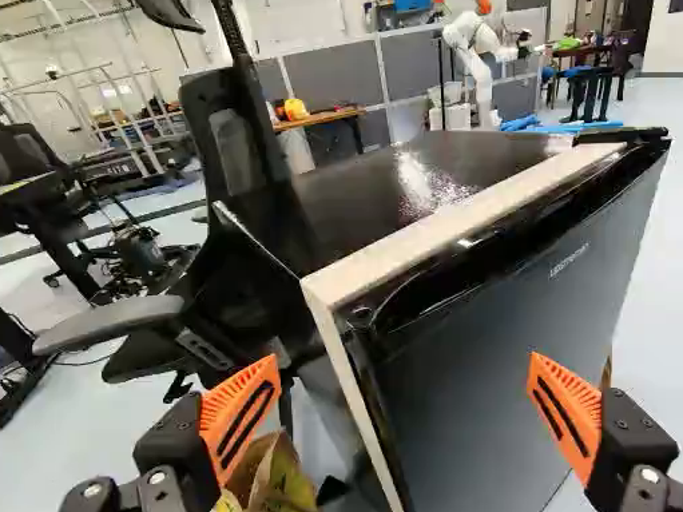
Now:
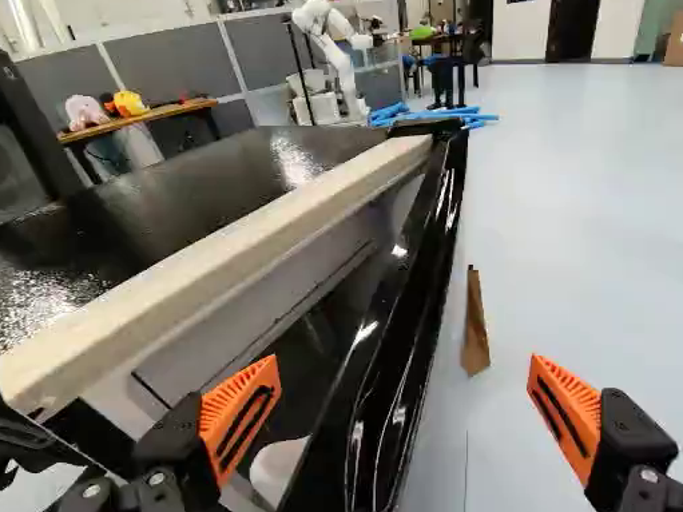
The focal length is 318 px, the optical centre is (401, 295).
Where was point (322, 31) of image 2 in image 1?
[469, 45]
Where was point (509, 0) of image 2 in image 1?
[672, 10]
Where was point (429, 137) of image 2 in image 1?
[623, 144]
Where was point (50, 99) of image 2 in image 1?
hidden
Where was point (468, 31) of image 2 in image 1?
[619, 42]
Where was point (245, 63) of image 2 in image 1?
[390, 76]
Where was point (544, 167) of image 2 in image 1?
out of view
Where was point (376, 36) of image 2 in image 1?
[522, 49]
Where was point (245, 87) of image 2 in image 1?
[387, 98]
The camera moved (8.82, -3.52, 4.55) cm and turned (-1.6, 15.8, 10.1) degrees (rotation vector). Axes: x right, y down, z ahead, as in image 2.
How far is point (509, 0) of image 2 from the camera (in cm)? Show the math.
Same point in image 1: (672, 10)
Lens distortion: too large to triangulate
Estimated depth ~ 627.2 cm
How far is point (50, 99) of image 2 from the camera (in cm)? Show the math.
Same point in image 1: hidden, so can't triangulate
Estimated depth ~ 196.8 cm
